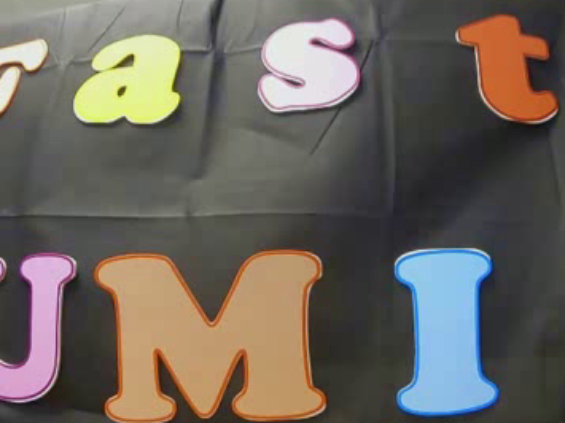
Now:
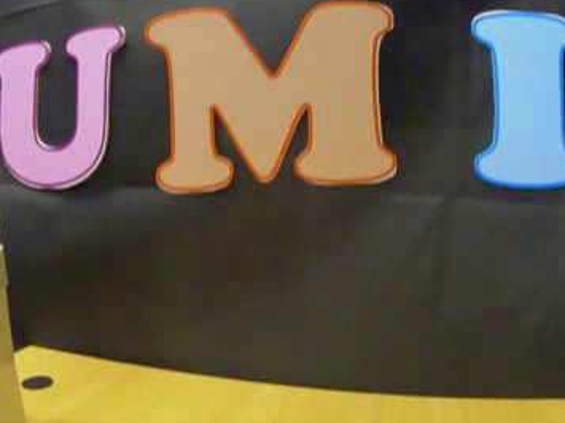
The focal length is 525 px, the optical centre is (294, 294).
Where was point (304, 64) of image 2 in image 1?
[240, 314]
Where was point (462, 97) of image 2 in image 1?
[385, 338]
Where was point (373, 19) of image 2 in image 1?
[303, 269]
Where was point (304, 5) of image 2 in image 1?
[240, 254]
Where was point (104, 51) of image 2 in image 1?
[56, 281]
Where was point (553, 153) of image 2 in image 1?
[469, 382]
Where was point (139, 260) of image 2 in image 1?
out of view
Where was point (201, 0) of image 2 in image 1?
[146, 241]
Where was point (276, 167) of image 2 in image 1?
[215, 406]
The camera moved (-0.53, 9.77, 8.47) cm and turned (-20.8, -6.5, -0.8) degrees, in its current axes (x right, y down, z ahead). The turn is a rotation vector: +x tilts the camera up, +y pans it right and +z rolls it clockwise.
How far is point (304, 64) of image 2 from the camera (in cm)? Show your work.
Match in image 1: (240, 314)
Lens distortion: too large to triangulate
Depth by eye ≈ 66.0 cm
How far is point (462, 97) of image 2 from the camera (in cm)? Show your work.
Match in image 1: (385, 338)
Lens distortion: too large to triangulate
Depth by eye ≈ 63.0 cm
